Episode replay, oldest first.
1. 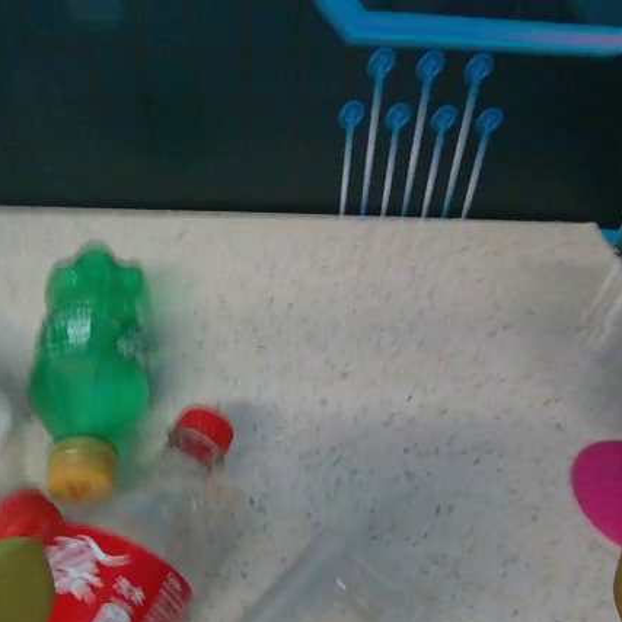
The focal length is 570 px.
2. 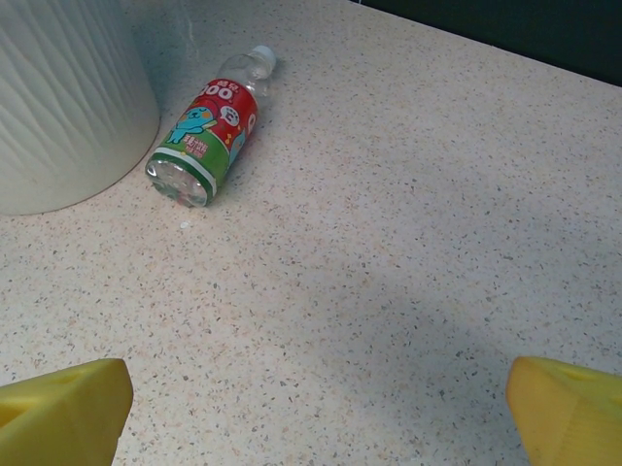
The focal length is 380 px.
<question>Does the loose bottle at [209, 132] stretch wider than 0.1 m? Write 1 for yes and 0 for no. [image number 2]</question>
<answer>0</answer>
